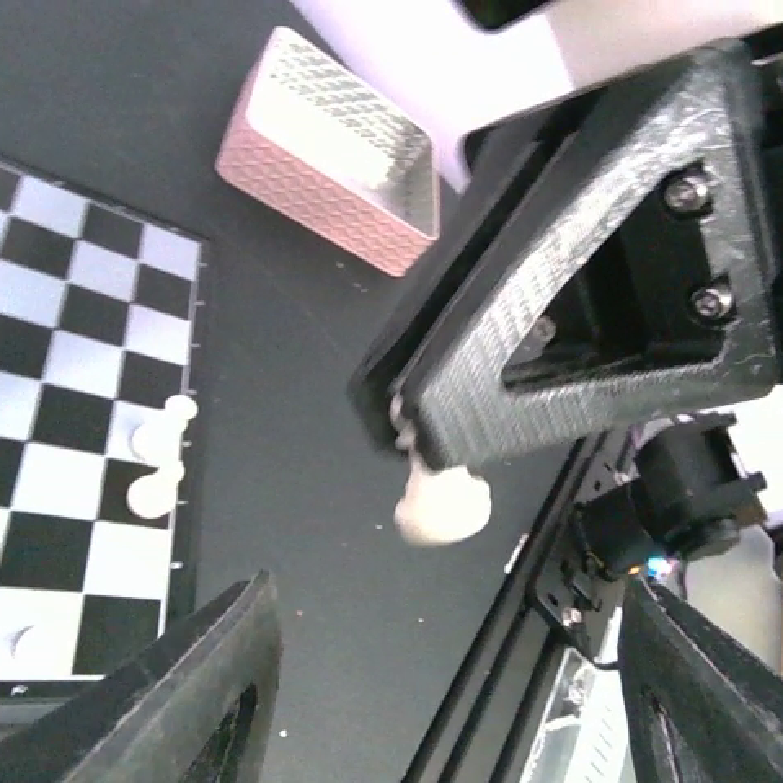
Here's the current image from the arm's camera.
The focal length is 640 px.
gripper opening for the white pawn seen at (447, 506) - 1.4 cm
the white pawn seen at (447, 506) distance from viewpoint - 9.7 cm
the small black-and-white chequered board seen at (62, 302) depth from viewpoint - 31.5 cm
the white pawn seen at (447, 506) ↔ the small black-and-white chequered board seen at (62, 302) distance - 29.7 cm
